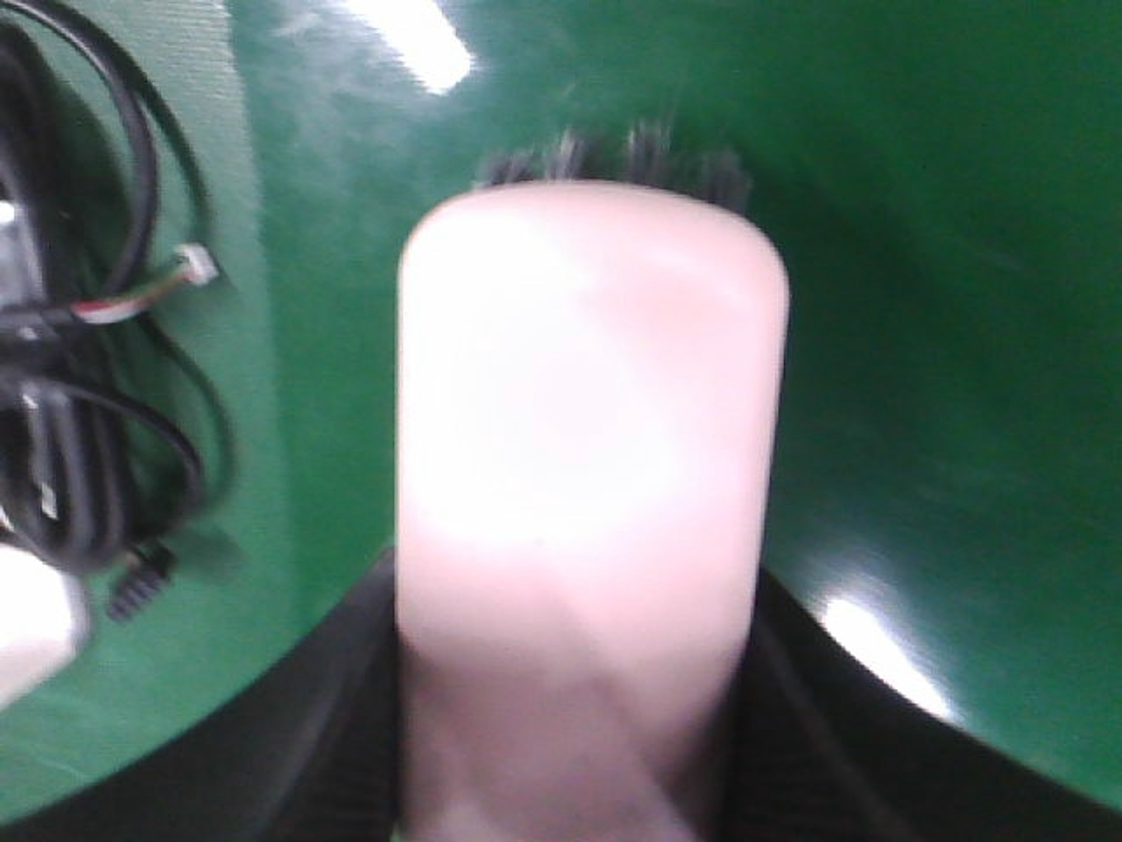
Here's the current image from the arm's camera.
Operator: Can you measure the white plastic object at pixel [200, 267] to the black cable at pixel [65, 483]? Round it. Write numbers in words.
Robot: Five centimetres
